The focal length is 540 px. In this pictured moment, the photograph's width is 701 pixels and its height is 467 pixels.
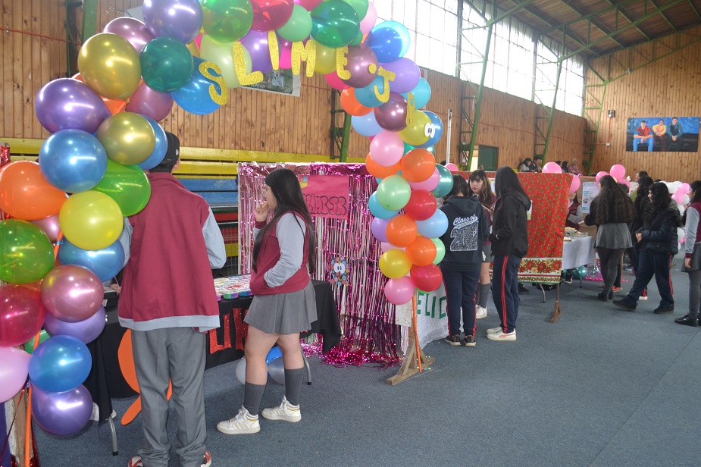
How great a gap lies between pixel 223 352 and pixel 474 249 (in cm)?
198

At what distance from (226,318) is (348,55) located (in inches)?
62.5

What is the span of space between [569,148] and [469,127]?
726 centimetres

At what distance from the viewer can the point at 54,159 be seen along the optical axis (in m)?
1.77

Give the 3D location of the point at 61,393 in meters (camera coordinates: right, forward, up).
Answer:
(-1.02, 1.90, -0.56)

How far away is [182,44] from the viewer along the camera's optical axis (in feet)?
6.63

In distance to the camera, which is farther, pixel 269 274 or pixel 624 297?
pixel 624 297

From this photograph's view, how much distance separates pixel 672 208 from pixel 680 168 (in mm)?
15218

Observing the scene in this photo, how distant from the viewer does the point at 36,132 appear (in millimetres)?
6329

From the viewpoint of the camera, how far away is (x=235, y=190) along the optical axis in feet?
27.6

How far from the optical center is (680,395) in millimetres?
3367

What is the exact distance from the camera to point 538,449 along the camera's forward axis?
2.63 meters

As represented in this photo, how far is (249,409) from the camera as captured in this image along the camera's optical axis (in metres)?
2.73

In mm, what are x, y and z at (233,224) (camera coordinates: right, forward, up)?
(-1780, 8142, 144)

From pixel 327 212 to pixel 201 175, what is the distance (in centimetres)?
463

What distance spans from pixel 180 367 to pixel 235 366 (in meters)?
1.62

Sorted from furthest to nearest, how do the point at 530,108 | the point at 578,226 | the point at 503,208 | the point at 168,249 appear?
1. the point at 530,108
2. the point at 578,226
3. the point at 503,208
4. the point at 168,249

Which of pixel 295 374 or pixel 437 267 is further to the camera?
pixel 437 267

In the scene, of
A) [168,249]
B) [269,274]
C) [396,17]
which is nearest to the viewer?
[168,249]

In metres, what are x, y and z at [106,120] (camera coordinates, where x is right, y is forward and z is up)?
(-0.87, 1.93, 0.41)

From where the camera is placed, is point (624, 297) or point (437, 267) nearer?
point (437, 267)

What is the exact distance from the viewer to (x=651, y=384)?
11.6 feet

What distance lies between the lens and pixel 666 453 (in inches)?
103
